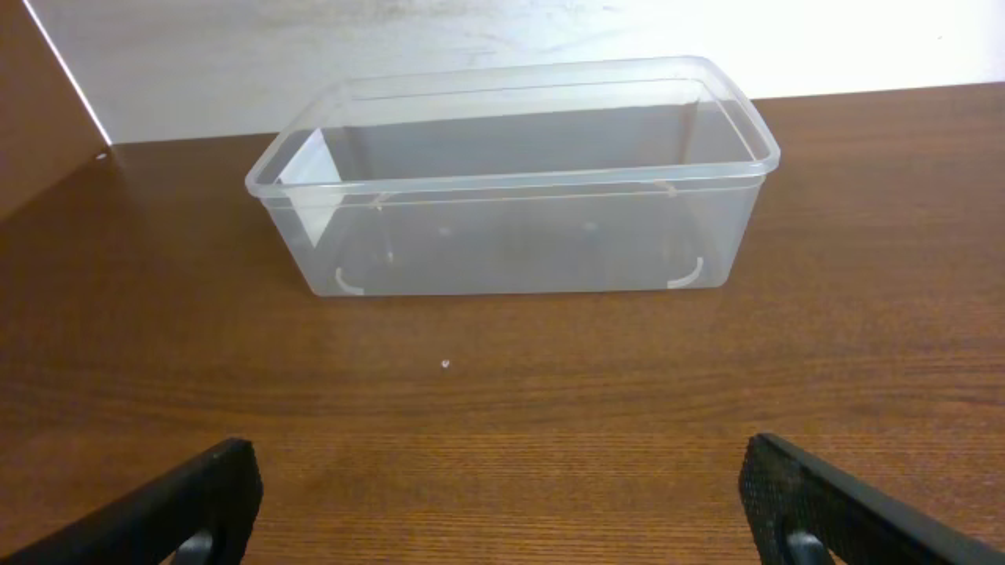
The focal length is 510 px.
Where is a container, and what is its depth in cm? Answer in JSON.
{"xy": [553, 178], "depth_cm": 29.2}
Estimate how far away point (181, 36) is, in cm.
57.7
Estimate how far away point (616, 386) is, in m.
0.293
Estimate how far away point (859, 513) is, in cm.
6.5
